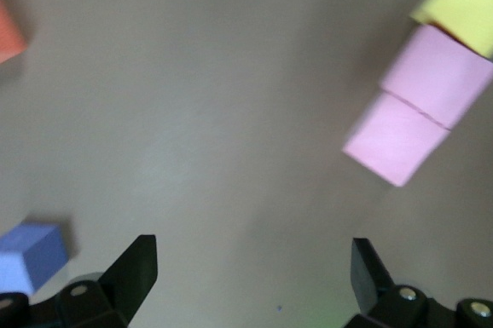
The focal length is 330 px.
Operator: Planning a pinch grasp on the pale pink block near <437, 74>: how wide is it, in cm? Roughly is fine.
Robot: 7 centimetres
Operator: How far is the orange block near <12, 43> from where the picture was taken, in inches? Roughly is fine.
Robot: 14 inches
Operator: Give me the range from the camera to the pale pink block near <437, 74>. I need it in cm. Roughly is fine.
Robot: 26 centimetres
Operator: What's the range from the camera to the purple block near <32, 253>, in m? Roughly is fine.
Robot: 0.41 metres
